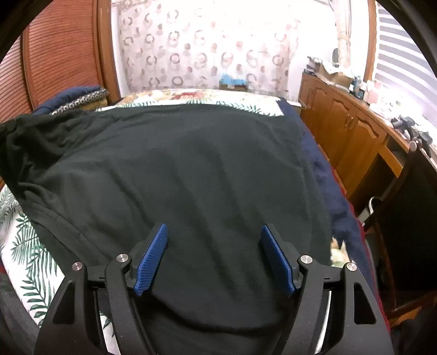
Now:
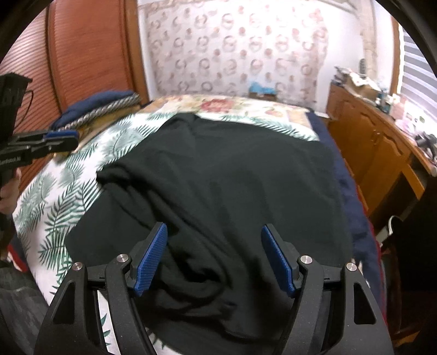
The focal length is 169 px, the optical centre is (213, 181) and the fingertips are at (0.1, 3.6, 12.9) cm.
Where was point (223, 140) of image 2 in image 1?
[183, 120]
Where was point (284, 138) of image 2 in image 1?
[245, 113]
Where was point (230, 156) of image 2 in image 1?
[186, 133]
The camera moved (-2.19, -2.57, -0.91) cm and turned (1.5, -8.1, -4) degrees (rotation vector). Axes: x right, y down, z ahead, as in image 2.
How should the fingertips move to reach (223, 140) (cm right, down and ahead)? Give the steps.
In image 1: (183, 120)
Lens distortion: too large to triangulate
Depth by eye ~ 28.4 cm
Right of the camera = (x - centre x) * depth / focal length = (223 - 213) * 28.4 / 169 = 1.7 cm
Down from the camera = (y - centre y) * depth / focal length = (140 - 181) * 28.4 / 169 = -6.9 cm
From the fingertips = (right, down, depth) - fingertips = (1.7, -6.9, 28.4) - (0.1, 3.6, 12.9) = (1.6, -10.5, 15.5) cm
Between the fingers? no
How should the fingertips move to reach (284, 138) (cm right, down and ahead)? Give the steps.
In image 1: (245, 113)
Lens distortion: small
Without the rotation = (245, 113) rotated by (-1.5, 8.1, 4) degrees = (275, 119)
Parallax in y = 119 - 138 = -19 px
Pixels from centre = 119 - 181 = -62 px
Depth = (focal length * move down - pixels from centre * move ahead) / parallax = (169 * (-2.57) - (-62) * (-0.91)) / (-19) = (-434.33 - 56.42) / (-19) = -490.75 / (-19) = 25.8 cm
Right of the camera ~ 11.8 cm
Down from the camera ~ -7.2 cm
From the fingertips = (right, down, depth) - fingertips = (11.8, -7.2, 25.8) - (0.1, 3.6, 12.9) = (11.7, -10.8, 12.9) cm
Between the fingers? no
